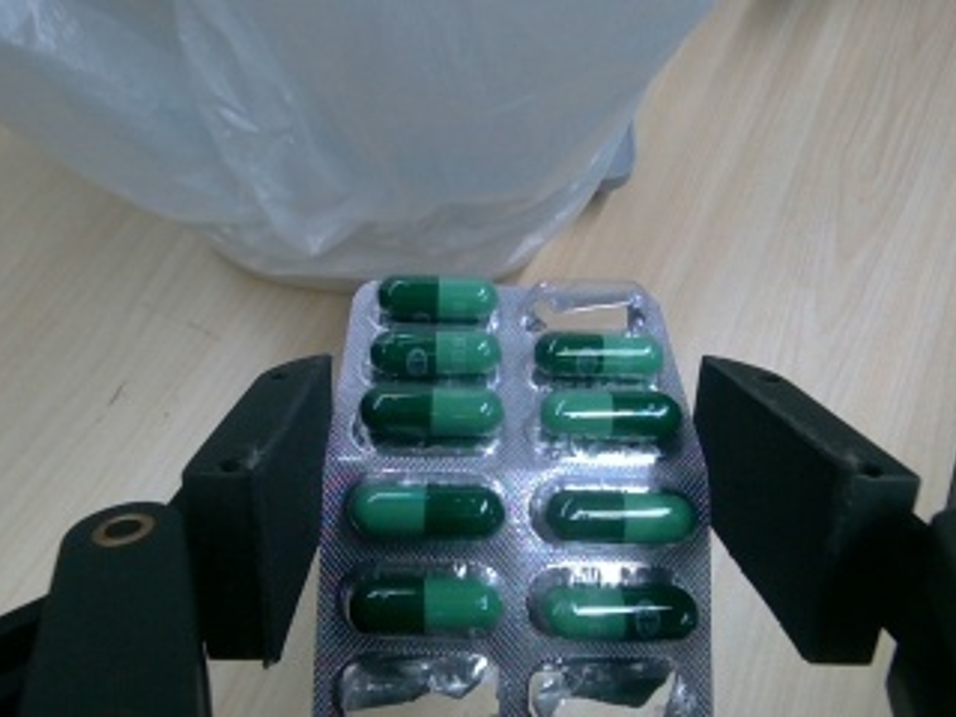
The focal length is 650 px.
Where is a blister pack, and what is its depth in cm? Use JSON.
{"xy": [515, 601], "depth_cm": 7.8}
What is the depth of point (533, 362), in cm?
9.3
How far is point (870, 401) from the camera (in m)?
0.289
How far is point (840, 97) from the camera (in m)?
0.353
